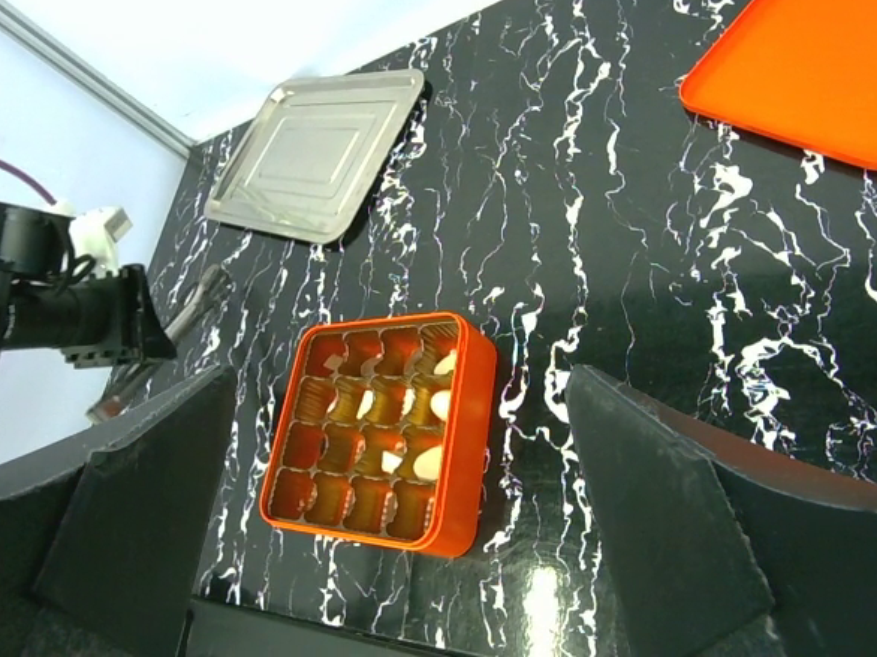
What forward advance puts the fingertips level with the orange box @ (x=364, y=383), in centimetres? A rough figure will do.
21 centimetres
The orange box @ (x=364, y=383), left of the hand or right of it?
left
